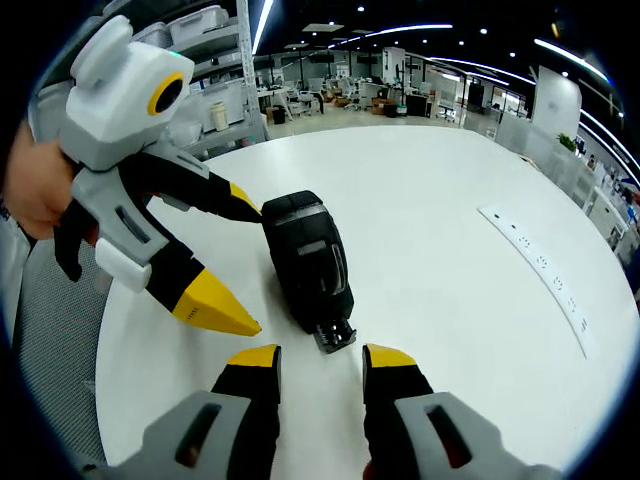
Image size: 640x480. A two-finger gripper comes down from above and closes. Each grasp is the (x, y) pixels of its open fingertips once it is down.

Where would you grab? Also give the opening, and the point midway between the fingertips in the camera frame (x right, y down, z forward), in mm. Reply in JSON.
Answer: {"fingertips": [[261, 282], [353, 248]], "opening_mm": 67, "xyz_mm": [-9, 12, 139]}

